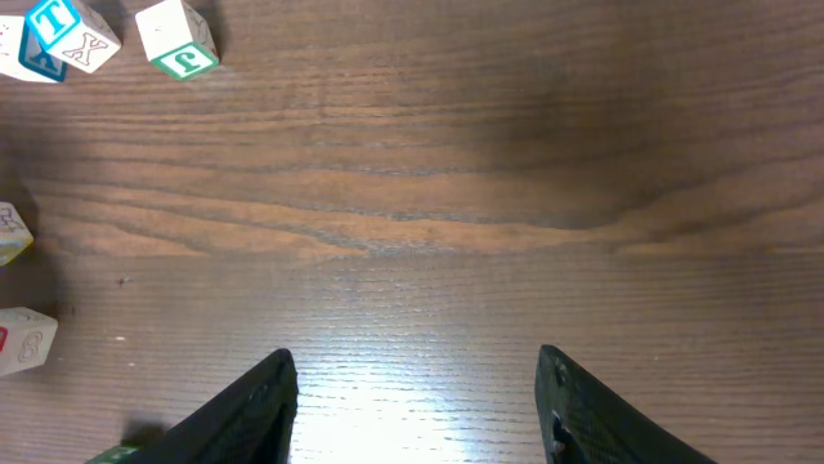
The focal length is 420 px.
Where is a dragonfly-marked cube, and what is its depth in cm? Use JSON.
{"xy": [175, 34], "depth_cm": 23.7}
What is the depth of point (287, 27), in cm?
26.0
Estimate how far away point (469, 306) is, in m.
0.23
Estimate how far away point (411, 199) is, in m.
0.24
